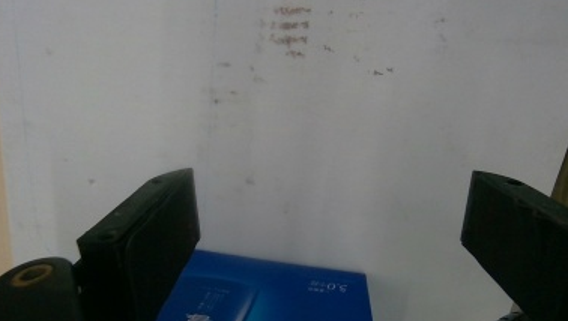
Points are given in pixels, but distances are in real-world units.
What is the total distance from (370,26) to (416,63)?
0.05m

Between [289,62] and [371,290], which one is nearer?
[289,62]

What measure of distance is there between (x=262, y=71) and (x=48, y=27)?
0.19 m

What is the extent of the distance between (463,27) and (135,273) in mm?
276

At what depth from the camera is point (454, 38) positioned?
0.25m

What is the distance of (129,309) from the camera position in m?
0.07

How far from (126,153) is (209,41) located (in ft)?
0.43

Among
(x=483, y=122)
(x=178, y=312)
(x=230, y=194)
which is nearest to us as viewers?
(x=178, y=312)

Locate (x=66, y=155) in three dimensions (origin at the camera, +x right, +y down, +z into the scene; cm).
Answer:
(-20.6, -0.5, 31.8)

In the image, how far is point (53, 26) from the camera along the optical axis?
290 millimetres

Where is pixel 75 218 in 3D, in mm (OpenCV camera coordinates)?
(-208, 58, 333)

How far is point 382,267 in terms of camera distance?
0.30 meters

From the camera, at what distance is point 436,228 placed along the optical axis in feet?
0.93

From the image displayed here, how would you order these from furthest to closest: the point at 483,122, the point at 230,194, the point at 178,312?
the point at 230,194 → the point at 483,122 → the point at 178,312

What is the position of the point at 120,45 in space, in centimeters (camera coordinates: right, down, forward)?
(-14.0, -9.9, 28.6)

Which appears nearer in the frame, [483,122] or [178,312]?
[178,312]

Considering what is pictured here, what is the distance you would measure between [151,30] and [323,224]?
0.22 meters

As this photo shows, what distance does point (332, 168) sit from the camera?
0.28m

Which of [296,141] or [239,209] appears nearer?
[296,141]

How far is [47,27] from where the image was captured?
11.46 inches

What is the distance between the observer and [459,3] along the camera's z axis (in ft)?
0.79

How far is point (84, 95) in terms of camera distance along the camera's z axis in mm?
301
